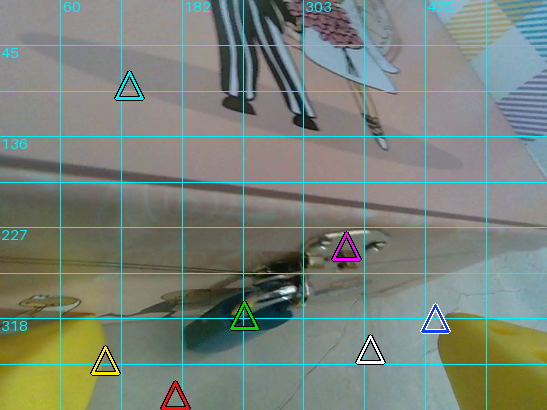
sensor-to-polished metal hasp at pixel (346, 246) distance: 7.9 cm.
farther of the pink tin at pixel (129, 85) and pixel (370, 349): Pixel (370, 349).
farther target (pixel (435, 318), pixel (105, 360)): Pixel (435, 318).
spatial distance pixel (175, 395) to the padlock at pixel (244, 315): 4.1 cm.
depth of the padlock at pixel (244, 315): 9.3 cm.
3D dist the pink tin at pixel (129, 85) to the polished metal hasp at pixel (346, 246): 5.6 cm.
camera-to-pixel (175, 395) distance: 10.8 cm.
